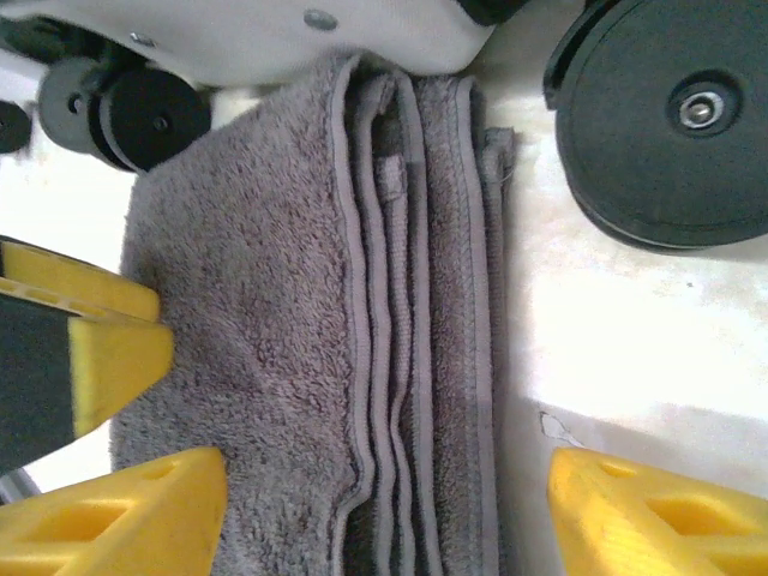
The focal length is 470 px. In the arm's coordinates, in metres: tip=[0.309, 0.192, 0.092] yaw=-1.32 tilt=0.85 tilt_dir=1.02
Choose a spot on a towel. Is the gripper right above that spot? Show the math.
Towel: at (246, 228)
Spot straight below the gripper: (534, 421)
Offset right in the image ~ -0.092 m
Offset up in the image ~ 0.071 m
Image right, in the arm's axes = (cos(yaw), sin(yaw)) = (cos(-1.32), sin(-1.32)) = (0.248, -0.969)
Image up, in the arm's axes = (-sin(yaw), cos(yaw)) = (0.969, 0.248)
Move = offset right * image right + offset up * image up = -0.092 * (0.248, -0.969) + 0.071 * (0.969, 0.248) = (0.046, 0.107) m
New position = tip + move = (0.309, 0.192) + (0.046, 0.107) = (0.355, 0.299) m
Distance to move = sqrt(0.046**2 + 0.107**2) = 0.116 m
Lined up (within 0.02 m)? 0.116 >= 0.02, so no
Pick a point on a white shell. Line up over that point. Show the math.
White shell: at (300, 36)
Spot straight below the gripper: (534, 421)
Offset right in the image ~ -0.050 m
Offset up in the image ~ 0.126 m
Image right, in the arm's axes = (cos(yaw), sin(yaw)) = (cos(-1.32), sin(-1.32)) = (0.248, -0.969)
Image up, in the arm's axes = (-sin(yaw), cos(yaw)) = (0.969, 0.248)
Move = offset right * image right + offset up * image up = -0.050 * (0.248, -0.969) + 0.126 * (0.969, 0.248) = (0.110, 0.080) m
New position = tip + move = (0.309, 0.192) + (0.110, 0.080) = (0.419, 0.272) m
Distance to move = sqrt(0.110**2 + 0.080**2) = 0.136 m
Lined up already (within 0.02 m)? 0.136 >= 0.02, so no
